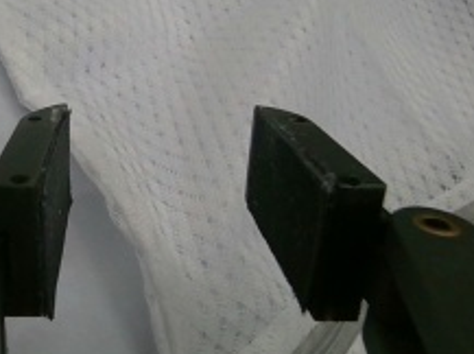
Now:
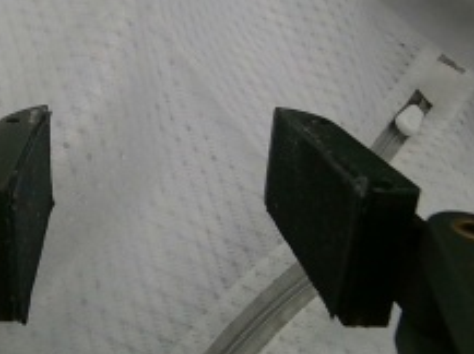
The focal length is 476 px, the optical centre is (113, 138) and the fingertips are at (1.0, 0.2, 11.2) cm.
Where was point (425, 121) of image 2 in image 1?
out of view
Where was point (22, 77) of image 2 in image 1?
[215, 32]
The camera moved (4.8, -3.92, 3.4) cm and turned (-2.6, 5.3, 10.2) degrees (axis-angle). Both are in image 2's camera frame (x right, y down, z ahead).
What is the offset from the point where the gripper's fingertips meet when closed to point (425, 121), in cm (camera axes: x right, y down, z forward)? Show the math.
Match in image 1: out of view, so can't triangulate
Depth ≈ 22.6 cm
Right of the camera = (x - centre x) * depth / focal length = (425 - 113) * 22.6 / 476 = 14.8 cm
Down from the camera = (y - centre y) * depth / focal length = (121 - 138) * 22.6 / 476 = -0.8 cm
From the fingertips = (right, down, depth) - fingertips = (14.8, -0.8, 22.6) - (1.0, 0.2, 11.2) = (13.8, -1.0, 11.4) cm
Between the fingers? no
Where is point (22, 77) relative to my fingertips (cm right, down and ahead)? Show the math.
Match in image 1: (215, 32)
Lens distortion: small
With the camera's turn undone = (215, 32) rotated by (2.6, -5.3, -10.2) degrees = (149, -2)
Shift in x = 149 - 22 = 127 px
Pixels from centre = 149 - 113 = 36 px
Depth = (focal length * move right - pixels from centre * move ahead) / shift = (476 * 4.8 - 36 * 3.4) / 127 = (2284.8 - 122.4) / 127 = 2162.4 / 127 = 17.0 cm
Right of the camera = (x - centre x) * depth / focal length = (22 - 113) * 17.0 / 476 = -3.2 cm
Down from the camera = (y - centre y) * depth / focal length = (77 - 138) * 17.0 / 476 = -2.2 cm
From the fingertips = (right, down, depth) - fingertips = (-3.2, -2.2, 17.0) - (1.0, 0.2, 11.2) = (-4.2, -2.4, 5.8) cm
Between the fingers? no
